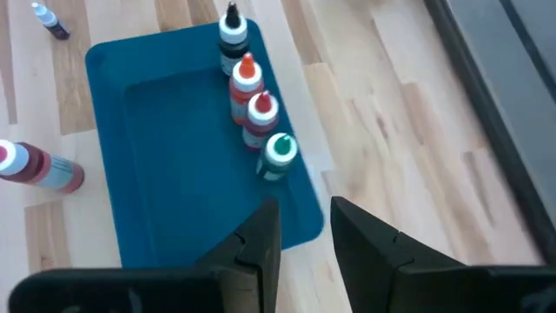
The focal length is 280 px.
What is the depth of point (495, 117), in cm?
39.2
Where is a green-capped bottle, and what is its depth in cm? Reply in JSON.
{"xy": [279, 153], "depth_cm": 25.2}
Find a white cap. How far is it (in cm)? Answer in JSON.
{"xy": [14, 153], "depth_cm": 23.0}
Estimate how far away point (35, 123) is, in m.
0.33
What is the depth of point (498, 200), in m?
0.38
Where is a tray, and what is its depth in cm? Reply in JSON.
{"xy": [188, 190], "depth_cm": 33.2}
